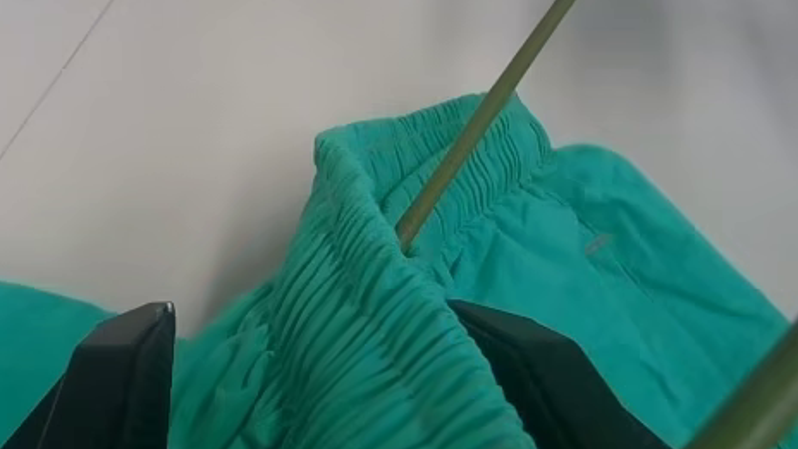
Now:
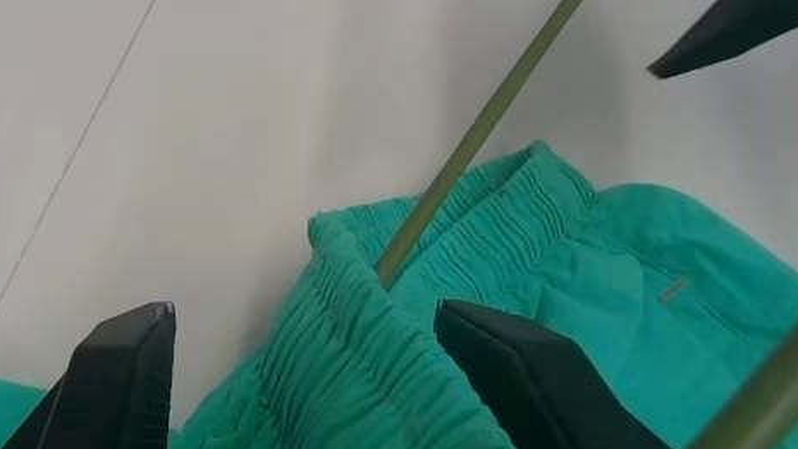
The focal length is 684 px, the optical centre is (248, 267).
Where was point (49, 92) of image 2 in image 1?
[48, 6]
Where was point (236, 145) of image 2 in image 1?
[225, 75]
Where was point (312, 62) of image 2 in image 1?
[302, 14]
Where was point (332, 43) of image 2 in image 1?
[323, 0]
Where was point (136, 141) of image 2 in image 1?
[130, 60]
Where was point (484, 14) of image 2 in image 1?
out of view
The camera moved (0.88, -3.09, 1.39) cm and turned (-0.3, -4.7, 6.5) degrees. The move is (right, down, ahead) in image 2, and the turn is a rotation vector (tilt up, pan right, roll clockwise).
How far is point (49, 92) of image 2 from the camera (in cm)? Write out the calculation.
Match in image 1: (48, 6)
Lens distortion: small
With the camera's turn undone = (48, 6) rotated by (0.3, 4.7, -6.5) degrees = (80, 28)
Shift in y = 28 − 92 = -64 px
Pixels from centre = 28 − 267 = -239 px
Depth = (focal length × move down − pixels from centre × move ahead) ÷ shift = (684 × (-3.09) − (-239) × 1.39) ÷ (-64) = (-2113.56 − (-332.21)) ÷ (-64) = -1781.35 ÷ (-64) = 27.8 cm
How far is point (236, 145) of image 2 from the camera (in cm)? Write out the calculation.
Match in image 1: (225, 75)
Lens distortion: small
With the camera's turn undone = (225, 75) rotated by (0.3, 4.7, -6.5) degrees = (259, 72)
Shift in y = 72 − 145 = -73 px
Pixels from centre = 72 − 267 = -195 px
Depth = (focal length × move down − pixels from centre × move ahead) ÷ shift = (684 × (-3.09) − (-195) × 1.39) ÷ (-73) = (-2113.56 − (-271.05)) ÷ (-73) = -1842.51 ÷ (-73) = 25.2 cm
